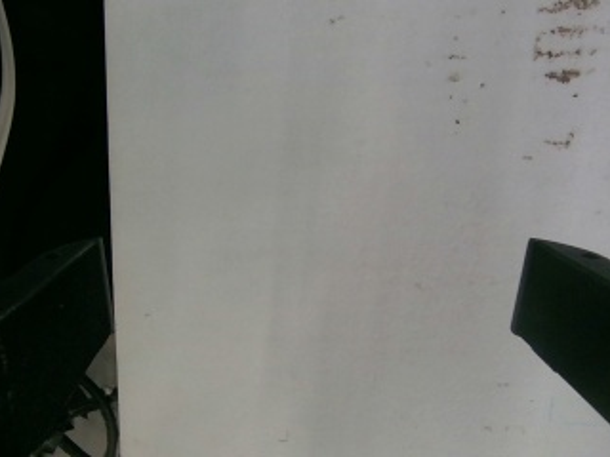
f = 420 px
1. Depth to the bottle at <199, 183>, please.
I can't spot any bottle.
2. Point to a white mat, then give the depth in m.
<326, 237>, 0.227 metres
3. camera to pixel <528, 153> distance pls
In this image, the depth of pixel <528, 153> is roughly 0.224 metres.
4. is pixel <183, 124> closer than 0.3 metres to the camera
Yes
